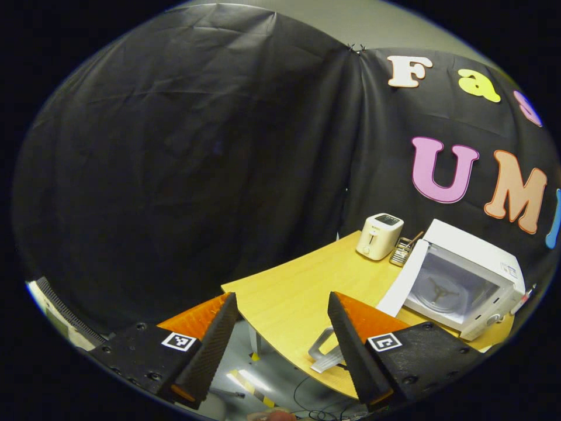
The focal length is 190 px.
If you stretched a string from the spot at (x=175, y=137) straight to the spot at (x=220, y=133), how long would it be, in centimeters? 15.2
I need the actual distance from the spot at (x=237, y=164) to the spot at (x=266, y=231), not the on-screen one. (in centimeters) 33.1
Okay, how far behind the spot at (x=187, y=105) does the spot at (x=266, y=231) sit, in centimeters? 30.7
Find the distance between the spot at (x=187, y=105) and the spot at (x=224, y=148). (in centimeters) 22.4
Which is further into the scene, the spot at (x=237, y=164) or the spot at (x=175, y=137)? spot at (x=237, y=164)
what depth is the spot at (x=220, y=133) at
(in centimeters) 55.2
